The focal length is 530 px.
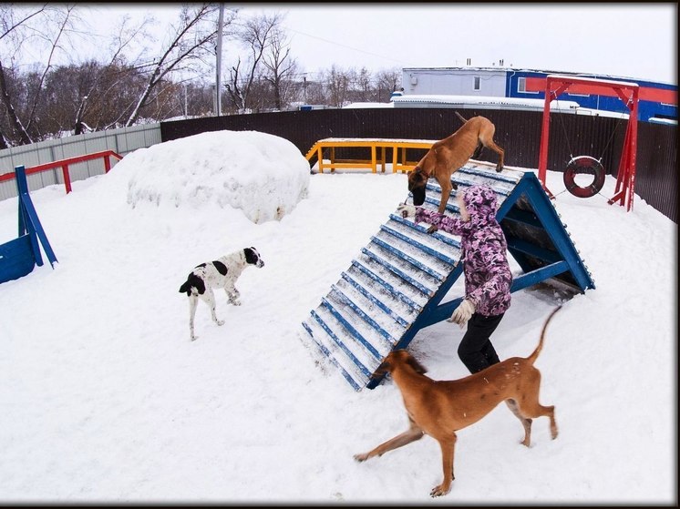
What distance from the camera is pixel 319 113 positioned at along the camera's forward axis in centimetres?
1678

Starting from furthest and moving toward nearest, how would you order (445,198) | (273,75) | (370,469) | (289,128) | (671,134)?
(273,75), (289,128), (671,134), (445,198), (370,469)

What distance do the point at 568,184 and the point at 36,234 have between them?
9.44m

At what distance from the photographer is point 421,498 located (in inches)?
138

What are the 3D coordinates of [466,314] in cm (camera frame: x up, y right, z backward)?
(-40, 85, -354)

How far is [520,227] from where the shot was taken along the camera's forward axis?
5.83 m

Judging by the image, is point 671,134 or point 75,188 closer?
point 671,134

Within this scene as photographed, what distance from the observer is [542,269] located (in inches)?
209

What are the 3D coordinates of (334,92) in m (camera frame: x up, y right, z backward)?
(14.90, -0.46, -48.41)

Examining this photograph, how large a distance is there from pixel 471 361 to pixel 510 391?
631mm

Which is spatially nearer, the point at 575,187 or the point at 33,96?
the point at 575,187

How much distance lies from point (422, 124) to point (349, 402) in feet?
39.9

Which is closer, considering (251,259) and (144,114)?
(251,259)

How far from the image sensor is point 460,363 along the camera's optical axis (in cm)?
485

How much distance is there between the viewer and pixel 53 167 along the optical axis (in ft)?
40.7

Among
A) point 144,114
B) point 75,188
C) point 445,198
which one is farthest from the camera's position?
point 144,114

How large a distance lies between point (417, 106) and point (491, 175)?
13.4 metres

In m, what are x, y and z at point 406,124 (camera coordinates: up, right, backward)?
(3.84, 1.98, -15.55)

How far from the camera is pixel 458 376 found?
4.66 metres

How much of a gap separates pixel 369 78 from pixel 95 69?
118 ft

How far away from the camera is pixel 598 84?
9.87 meters

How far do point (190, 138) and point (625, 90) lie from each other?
333 inches

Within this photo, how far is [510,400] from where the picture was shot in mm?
3717
